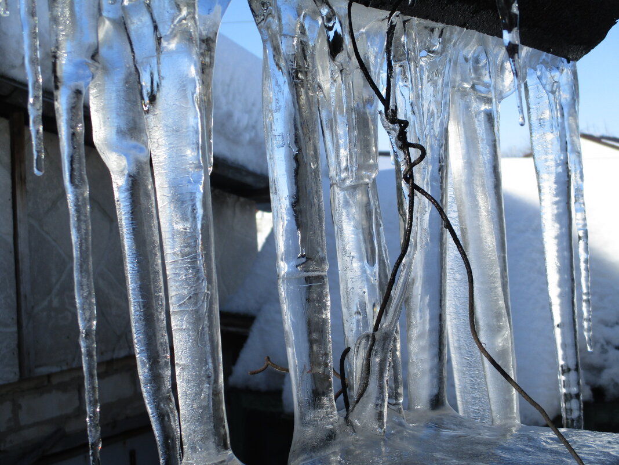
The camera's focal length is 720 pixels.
The vector from the spot at (157, 92) to the thick icicle at (481, 220) has a length of 259 mm.
Along the camera's viewing axis, the icicle at (428, 224) is 480 mm out.
The thick icicle at (481, 220) appears at a camera distance of 534 mm.
